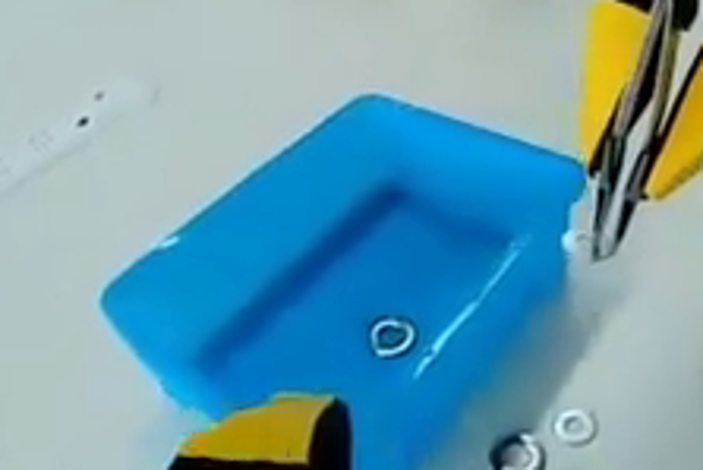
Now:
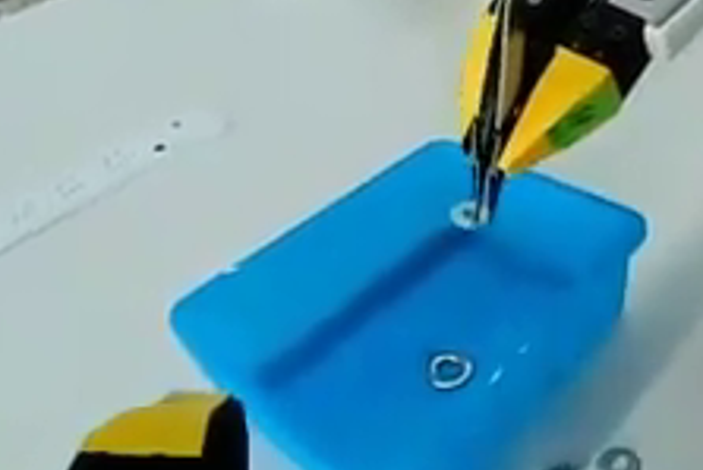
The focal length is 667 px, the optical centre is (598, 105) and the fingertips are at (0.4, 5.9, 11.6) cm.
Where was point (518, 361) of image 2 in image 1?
[462, 323]
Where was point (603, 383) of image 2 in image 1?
[553, 342]
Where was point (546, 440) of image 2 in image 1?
[498, 404]
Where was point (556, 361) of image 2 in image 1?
[502, 321]
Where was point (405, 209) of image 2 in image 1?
[336, 170]
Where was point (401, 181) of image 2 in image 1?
[331, 139]
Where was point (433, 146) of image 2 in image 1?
[362, 101]
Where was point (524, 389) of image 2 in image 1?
[471, 352]
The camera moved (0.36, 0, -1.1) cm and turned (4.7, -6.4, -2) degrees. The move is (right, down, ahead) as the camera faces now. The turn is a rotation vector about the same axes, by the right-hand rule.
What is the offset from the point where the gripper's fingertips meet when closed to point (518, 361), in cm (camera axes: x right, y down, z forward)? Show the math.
Same point in image 1: (462, 323)
Lens distortion: too large to triangulate
Depth by eye: about 21.6 cm
Right of the camera: about -2.8 cm
Down from the camera: about 8.8 cm
From the fingertips = (right, down, depth) - fingertips = (-2.8, 8.8, 21.6) - (0.4, 5.9, 11.6) = (-3.2, 2.9, 10.0) cm
Would the fingertips close on that exact spot? no
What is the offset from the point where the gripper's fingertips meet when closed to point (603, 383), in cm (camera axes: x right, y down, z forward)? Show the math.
Same point in image 1: (553, 342)
Lens distortion: too large to triangulate
Depth by eye: about 26.0 cm
Right of the camera: about 0.2 cm
Down from the camera: about 11.5 cm
From the fingertips = (right, down, depth) - fingertips = (0.2, 11.5, 26.0) - (0.4, 5.9, 11.6) = (-0.2, 5.6, 14.4) cm
Would the fingertips close on that exact spot? no
